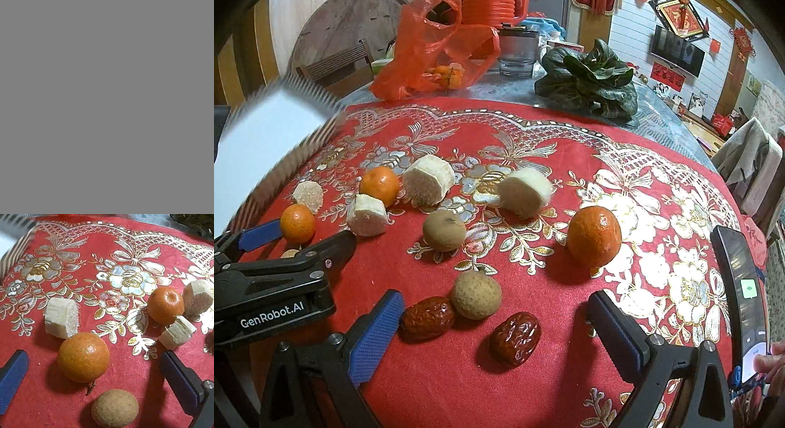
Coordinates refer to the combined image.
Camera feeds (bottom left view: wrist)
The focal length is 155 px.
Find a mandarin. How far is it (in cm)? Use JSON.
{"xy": [83, 357], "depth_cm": 8.4}
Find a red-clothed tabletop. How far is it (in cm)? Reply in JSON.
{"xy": [121, 247], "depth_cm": 20.1}
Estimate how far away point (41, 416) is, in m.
0.085
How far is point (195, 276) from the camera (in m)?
0.171
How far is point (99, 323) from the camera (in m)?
0.131
